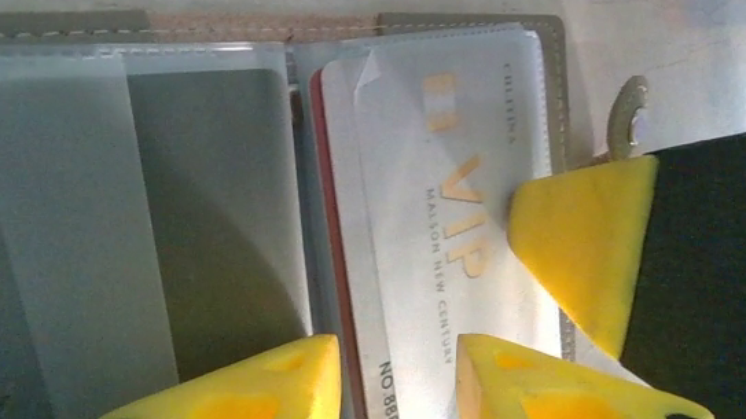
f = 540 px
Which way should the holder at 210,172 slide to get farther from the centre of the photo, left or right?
left
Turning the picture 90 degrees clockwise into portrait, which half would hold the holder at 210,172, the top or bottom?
top
